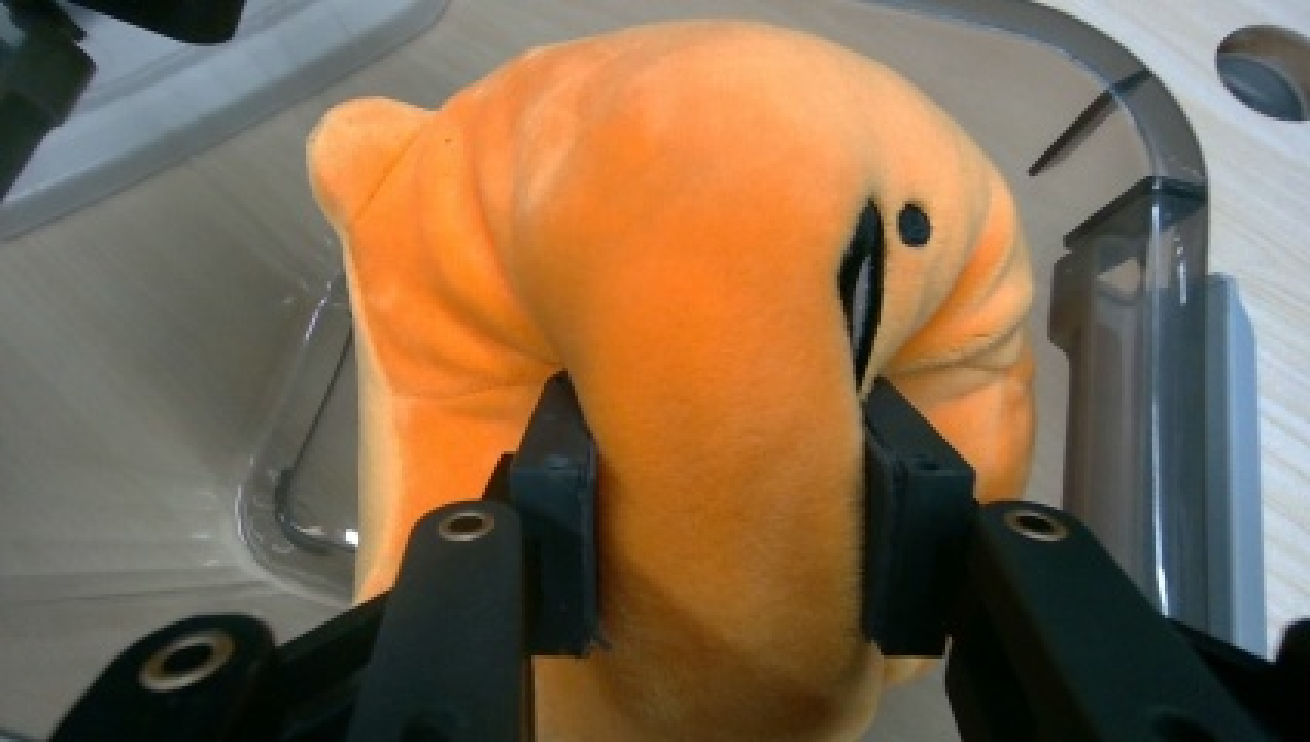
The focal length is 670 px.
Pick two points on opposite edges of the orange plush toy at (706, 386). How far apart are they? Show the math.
Real size ≈ 11.0 cm
Edge pixels: (362, 426), (1028, 349)
Size in pixels = √((1028 - 362)² + (426 - 349)²) = 670 px
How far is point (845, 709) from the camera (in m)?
0.085
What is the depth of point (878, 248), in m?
0.077
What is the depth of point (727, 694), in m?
0.083
